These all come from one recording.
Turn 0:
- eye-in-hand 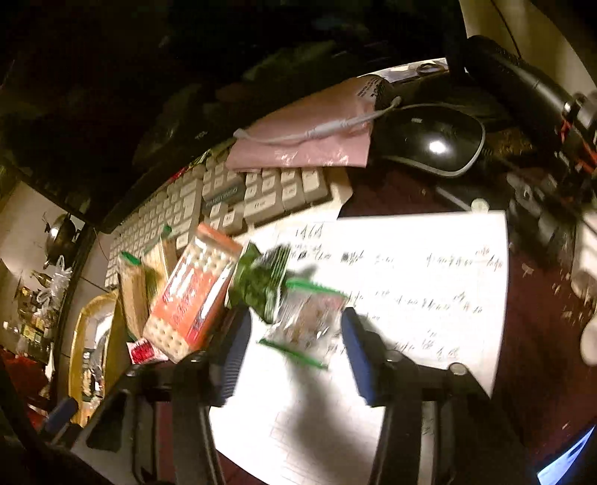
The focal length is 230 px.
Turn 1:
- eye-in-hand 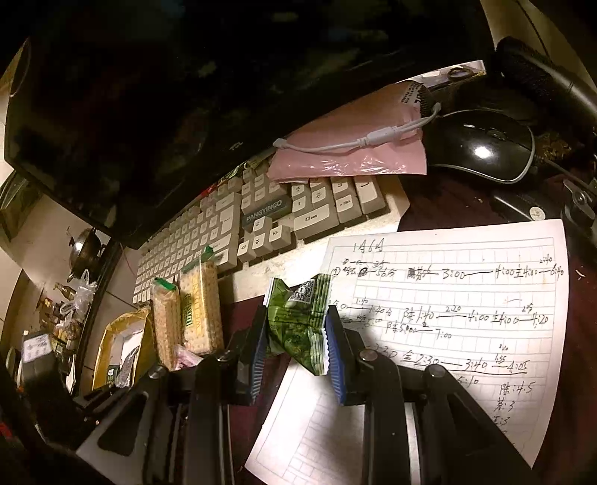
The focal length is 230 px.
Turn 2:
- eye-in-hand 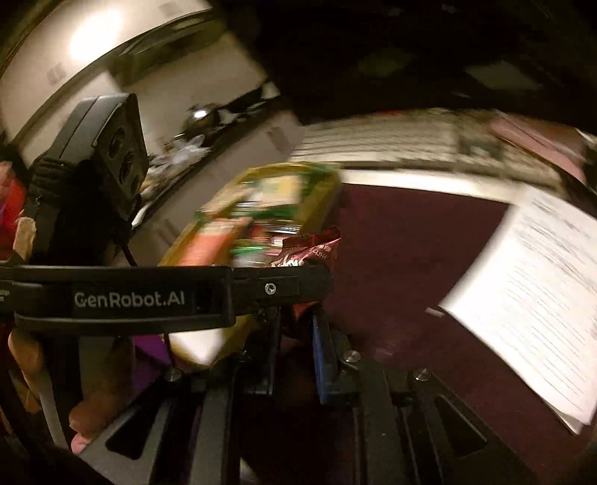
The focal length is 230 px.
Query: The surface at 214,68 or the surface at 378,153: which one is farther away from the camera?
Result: The surface at 214,68
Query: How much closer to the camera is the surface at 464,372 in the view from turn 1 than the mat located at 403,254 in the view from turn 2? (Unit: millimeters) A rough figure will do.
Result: 90 millimeters
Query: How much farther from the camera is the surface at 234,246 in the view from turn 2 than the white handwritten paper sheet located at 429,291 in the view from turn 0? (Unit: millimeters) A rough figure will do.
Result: 152 millimeters
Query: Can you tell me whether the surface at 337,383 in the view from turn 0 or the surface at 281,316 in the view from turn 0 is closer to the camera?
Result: The surface at 337,383 in the view from turn 0
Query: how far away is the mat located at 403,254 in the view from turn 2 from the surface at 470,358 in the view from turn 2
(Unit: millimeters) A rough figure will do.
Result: Approx. 99 millimeters
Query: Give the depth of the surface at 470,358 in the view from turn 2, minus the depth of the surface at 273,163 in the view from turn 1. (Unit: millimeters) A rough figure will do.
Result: -122 millimeters
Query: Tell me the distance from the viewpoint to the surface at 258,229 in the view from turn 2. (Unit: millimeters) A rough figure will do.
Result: Approx. 254 millimeters
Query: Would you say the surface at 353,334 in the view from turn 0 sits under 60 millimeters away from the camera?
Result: No
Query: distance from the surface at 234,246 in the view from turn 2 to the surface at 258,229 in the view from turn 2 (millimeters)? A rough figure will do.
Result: Approx. 33 millimeters
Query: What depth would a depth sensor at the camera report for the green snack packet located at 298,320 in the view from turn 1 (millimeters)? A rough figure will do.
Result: Approx. 115 millimeters
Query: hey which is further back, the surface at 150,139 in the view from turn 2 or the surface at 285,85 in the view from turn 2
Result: The surface at 150,139 in the view from turn 2
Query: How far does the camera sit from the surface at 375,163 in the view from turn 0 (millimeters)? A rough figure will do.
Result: Approx. 155 millimeters
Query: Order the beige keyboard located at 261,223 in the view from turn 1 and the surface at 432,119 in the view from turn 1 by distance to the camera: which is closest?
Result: The surface at 432,119 in the view from turn 1
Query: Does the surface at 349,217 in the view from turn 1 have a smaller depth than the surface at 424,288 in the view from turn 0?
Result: No
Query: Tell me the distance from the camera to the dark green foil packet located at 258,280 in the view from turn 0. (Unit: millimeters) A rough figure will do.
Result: Approx. 135 millimeters
